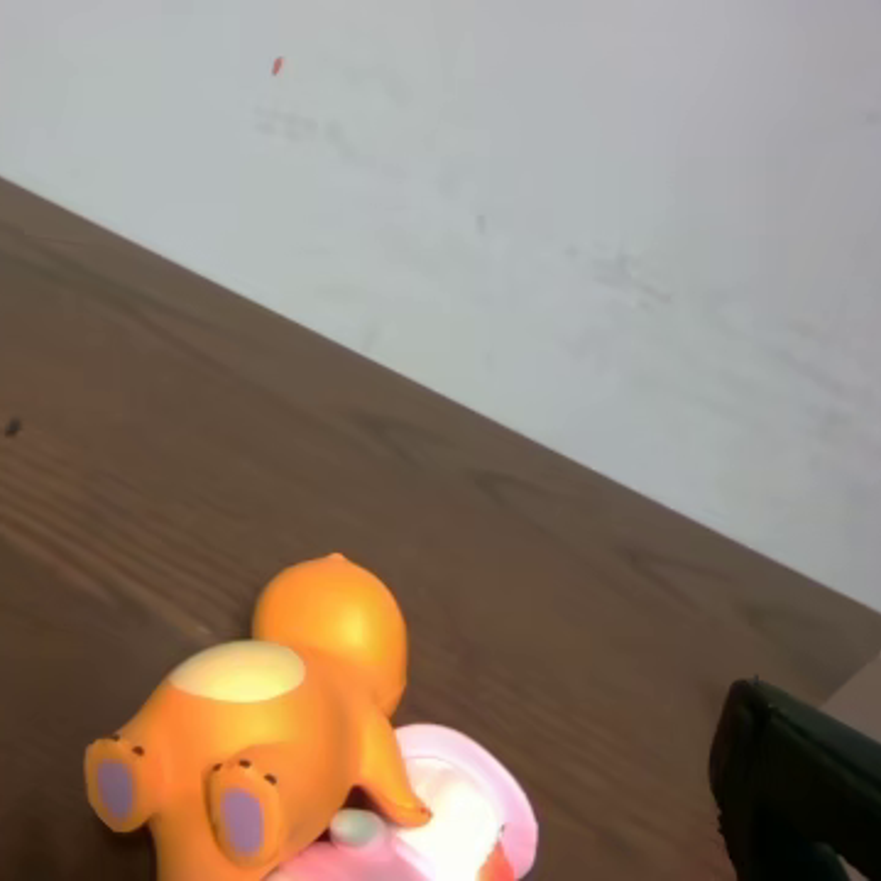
If the orange toy at pixel (250, 745) is dragged toward the pink-white toy at pixel (473, 845), which side of the orange toy at pixel (250, 745) trails, right or left?
Left.

From this camera angle, which side of the pink-white toy at pixel (473, 845) should you search to find the orange toy at pixel (250, 745): right or left?
Left.

